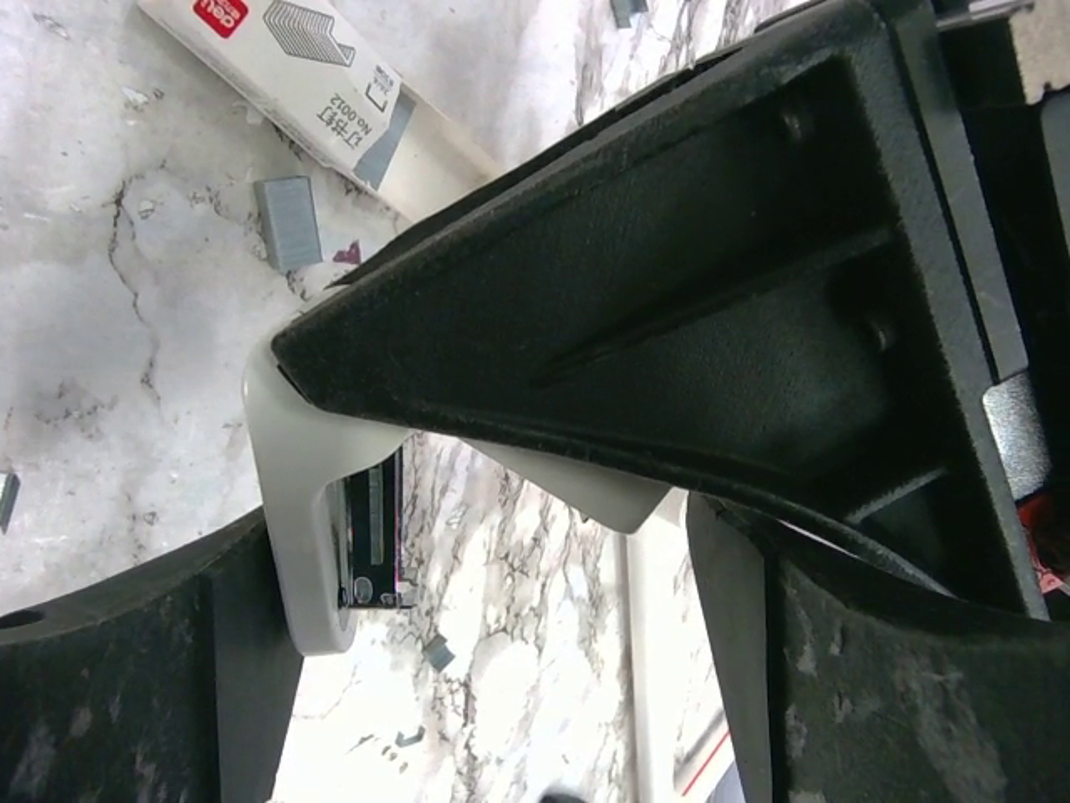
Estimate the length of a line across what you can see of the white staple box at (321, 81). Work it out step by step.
Real size ~ 3.0 cm
Edge pixels: (281, 129), (361, 37)
Apparent size = sqrt((361 - 281)**2 + (129 - 37)**2) = 122 px
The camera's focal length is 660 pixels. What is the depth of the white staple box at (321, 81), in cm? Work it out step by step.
Depth = focal length * real size / apparent size = 660 * 3.0 / 122 = 16.2 cm
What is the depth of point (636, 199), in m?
0.08
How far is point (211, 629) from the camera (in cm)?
8.8
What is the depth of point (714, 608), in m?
0.12
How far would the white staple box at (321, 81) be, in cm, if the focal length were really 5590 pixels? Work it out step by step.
Depth = focal length * real size / apparent size = 5590 * 3.0 / 122 = 137.5 cm
